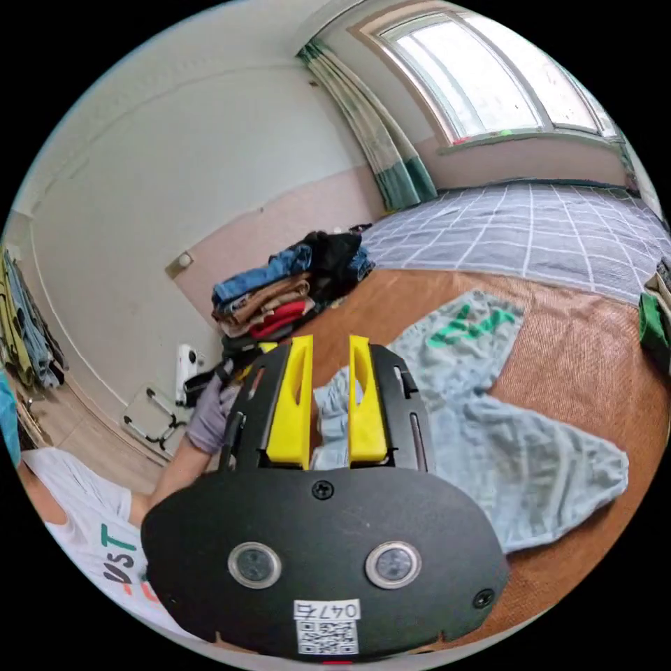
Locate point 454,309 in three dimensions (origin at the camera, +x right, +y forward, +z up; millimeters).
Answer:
(293, 442, 79)

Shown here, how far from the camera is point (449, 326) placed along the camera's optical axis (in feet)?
1.356

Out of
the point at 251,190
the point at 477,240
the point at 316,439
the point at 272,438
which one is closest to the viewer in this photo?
the point at 272,438

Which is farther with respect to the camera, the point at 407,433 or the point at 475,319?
the point at 475,319

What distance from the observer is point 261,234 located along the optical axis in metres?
1.441

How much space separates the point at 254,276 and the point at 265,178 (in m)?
1.345

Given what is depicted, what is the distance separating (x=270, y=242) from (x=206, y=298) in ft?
2.364

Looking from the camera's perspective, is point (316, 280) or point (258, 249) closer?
point (316, 280)

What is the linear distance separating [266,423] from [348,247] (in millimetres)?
806

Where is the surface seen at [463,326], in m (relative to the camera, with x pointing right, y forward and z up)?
(0.285, 0.393, 0.035)

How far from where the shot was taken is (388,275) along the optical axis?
2.520 feet

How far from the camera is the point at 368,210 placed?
73.06 inches

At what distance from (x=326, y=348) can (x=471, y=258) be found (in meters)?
0.604

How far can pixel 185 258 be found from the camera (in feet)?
3.809

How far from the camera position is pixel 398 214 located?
1.683 m

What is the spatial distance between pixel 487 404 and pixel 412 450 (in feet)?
1.006

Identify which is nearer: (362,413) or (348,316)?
(362,413)

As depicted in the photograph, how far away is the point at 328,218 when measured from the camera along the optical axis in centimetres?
168.3

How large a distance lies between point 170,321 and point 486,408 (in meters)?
1.925

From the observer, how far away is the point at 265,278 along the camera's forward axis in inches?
25.88

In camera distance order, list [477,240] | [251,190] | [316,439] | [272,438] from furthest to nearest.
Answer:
[251,190]
[477,240]
[316,439]
[272,438]

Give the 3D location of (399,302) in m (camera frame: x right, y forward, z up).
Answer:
(0.194, 0.600, 0.124)

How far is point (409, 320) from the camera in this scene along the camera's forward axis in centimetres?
51.6
